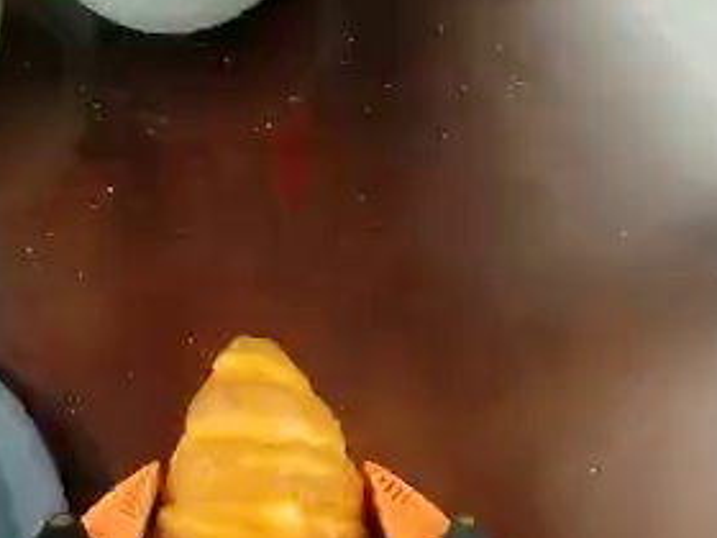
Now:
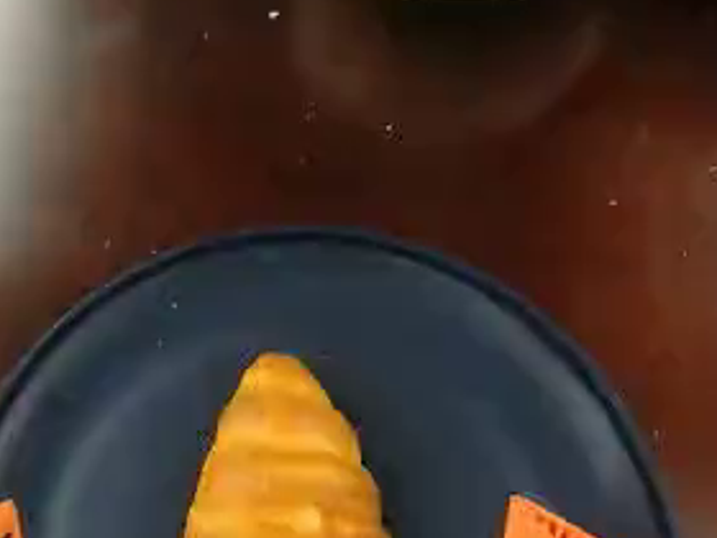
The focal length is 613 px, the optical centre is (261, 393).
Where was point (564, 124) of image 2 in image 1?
out of view
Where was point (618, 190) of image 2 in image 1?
[29, 241]
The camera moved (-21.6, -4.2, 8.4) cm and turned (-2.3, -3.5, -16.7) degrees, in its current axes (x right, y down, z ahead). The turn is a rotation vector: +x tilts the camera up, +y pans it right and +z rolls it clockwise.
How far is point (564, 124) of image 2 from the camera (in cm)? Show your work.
Match in image 1: out of view, so can't triangulate
Depth: about 25.2 cm
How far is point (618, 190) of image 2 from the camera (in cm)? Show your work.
Match in image 1: (29, 241)
Lens distortion: small
Without the rotation = (29, 241) rotated by (2.3, 3.5, 16.7) degrees = (124, 163)
Parallax in x = 124 - 618 = -494 px
Pixels from centre = 124 - 261 = -137 px
Depth = (focal length * move right - pixels from centre * move ahead) / parallax = (613 * (-21.6) - (-137) * 8.4) / (-494) = (-13240.8 - (-1150.8)) / (-494) = -12090 / (-494) = 24.5 cm
